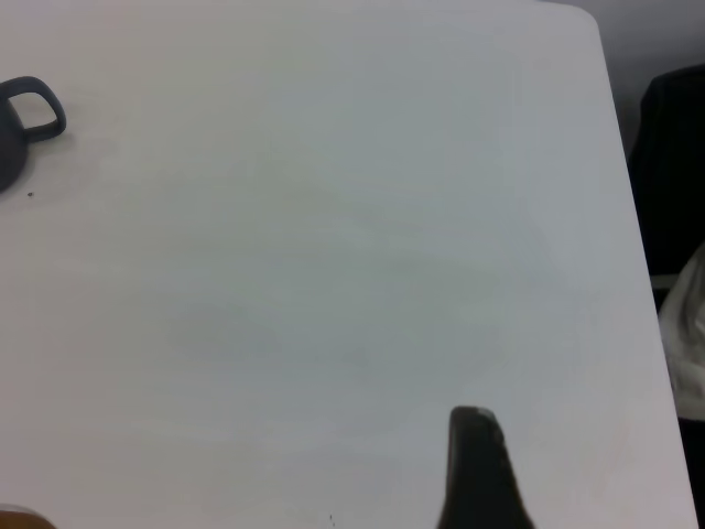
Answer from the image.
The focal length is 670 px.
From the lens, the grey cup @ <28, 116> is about 0.573 metres away.
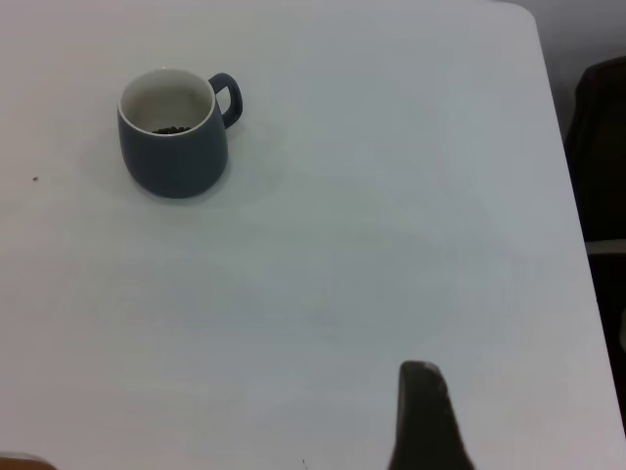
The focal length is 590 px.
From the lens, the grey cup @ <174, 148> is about 0.465 metres away.
